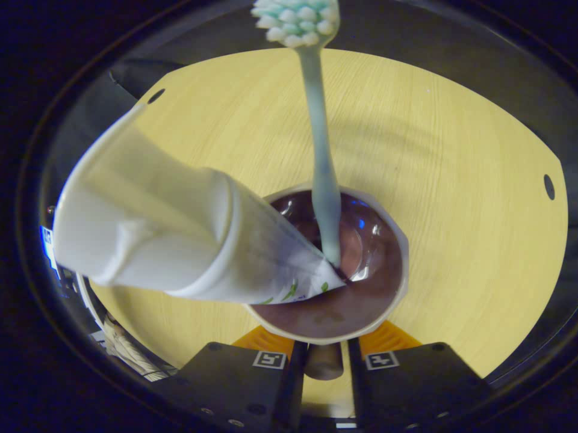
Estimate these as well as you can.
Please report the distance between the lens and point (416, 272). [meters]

Roughly 0.147 m from the viewpoint.

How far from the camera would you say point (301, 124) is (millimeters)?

Somewhere near 189 mm.

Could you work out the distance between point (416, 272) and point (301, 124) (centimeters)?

~21.0 cm

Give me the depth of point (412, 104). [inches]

6.6 in from the camera.

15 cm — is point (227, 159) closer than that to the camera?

no

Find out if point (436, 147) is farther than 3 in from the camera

yes

